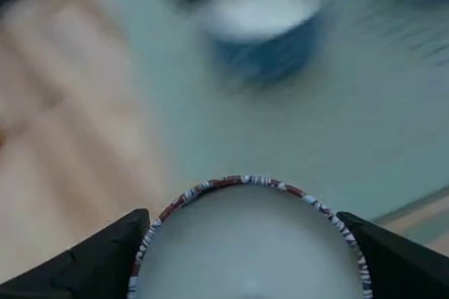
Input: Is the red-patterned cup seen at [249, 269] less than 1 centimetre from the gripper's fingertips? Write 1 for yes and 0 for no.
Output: 0
